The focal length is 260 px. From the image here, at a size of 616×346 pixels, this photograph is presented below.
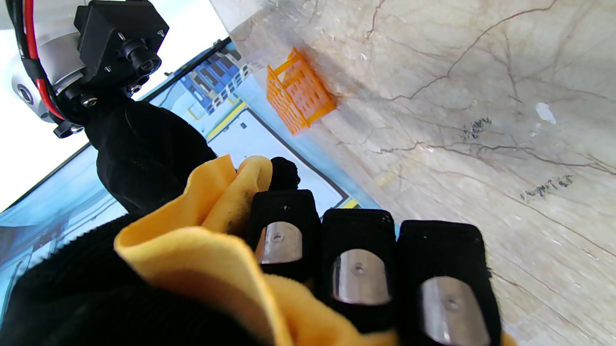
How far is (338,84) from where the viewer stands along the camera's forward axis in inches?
12.93

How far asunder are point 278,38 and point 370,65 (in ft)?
0.729

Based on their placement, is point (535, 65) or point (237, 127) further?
point (237, 127)

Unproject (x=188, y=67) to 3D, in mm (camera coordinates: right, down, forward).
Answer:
(-409, -420, 957)

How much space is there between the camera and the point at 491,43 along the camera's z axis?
0.131 m

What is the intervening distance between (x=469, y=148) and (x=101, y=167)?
0.254 metres

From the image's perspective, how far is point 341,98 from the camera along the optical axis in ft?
1.141

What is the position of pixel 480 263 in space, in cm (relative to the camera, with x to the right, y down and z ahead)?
(4.5, 2.1, 6.6)

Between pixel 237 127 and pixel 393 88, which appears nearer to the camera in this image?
pixel 393 88

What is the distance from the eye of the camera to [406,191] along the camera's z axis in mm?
361

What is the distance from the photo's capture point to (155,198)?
147mm

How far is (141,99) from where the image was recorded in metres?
0.985

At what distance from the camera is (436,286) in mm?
61

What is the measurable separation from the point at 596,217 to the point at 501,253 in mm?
125

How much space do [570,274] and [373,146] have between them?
23.0 centimetres

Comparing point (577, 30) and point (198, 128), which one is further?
point (198, 128)

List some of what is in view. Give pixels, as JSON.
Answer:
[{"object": "orange rack", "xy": [296, 93]}, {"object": "yellow cloth", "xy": [202, 240]}]

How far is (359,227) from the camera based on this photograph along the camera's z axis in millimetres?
76
